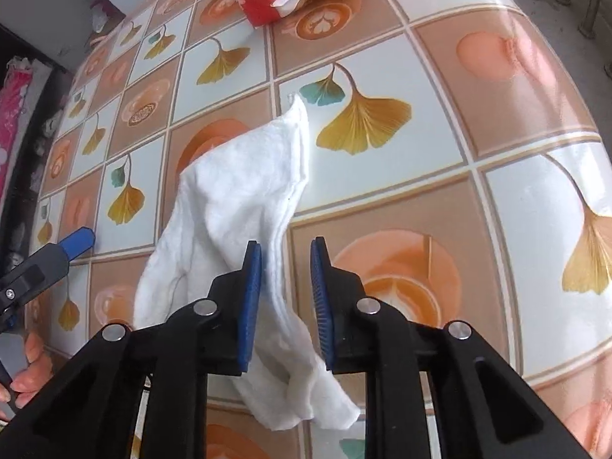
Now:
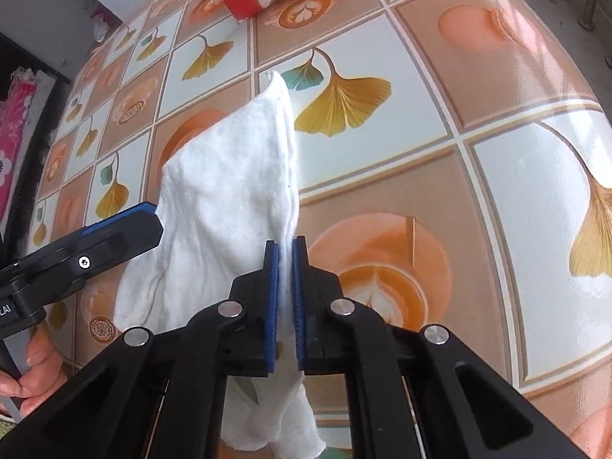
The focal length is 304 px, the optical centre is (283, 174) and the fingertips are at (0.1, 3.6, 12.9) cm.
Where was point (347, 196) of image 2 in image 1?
[369, 213]
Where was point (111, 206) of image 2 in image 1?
[125, 210]
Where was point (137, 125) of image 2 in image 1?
[150, 128]
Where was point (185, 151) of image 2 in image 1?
[202, 161]
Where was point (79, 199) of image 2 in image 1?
[88, 200]
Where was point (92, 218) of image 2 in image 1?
[103, 221]
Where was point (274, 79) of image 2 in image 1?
[295, 103]
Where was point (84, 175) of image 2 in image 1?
[92, 175]
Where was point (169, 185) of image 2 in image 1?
[186, 192]
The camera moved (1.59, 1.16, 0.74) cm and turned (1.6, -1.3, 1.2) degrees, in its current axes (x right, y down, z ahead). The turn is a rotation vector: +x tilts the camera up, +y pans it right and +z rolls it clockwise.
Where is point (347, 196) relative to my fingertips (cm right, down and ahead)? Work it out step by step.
In image 1: (369, 213)
Lens distortion: small
Without the rotation = (369, 213) rotated by (-1.6, 1.3, -1.2) degrees = (378, 220)
Disparity in x = 378 - 347 = 31 px
Pixels from centre = 378 - 283 = 95 px
Depth = (focal length * move right - pixels from centre * move ahead) / disparity = (304 * 1.59 - 95 * 0.74) / 31 = (483.36 - 70.3) / 31 = 413.06 / 31 = 13.3 cm
Right of the camera = (x - centre x) * depth / focal length = (347 - 283) * 13.3 / 304 = 2.8 cm
Down from the camera = (y - centre y) * depth / focal length = (196 - 174) * 13.3 / 304 = 1.0 cm
From the fingertips = (right, down, depth) - fingertips = (2.8, 1.0, 13.3) - (0.1, 3.6, 12.9) = (2.7, -2.6, 0.4) cm
If I closed now, would that point be between the fingertips? no
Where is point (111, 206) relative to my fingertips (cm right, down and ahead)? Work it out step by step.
In image 1: (125, 210)
Lens distortion: too large to triangulate
Estimated depth: about 22.0 cm
Right of the camera: about -14.1 cm
Down from the camera: about 2.6 cm
From the fingertips = (right, down, depth) - fingertips = (-14.1, 2.6, 22.0) - (0.1, 3.6, 12.9) = (-14.2, -1.0, 9.1) cm
If I closed now, would that point be between the fingertips? no
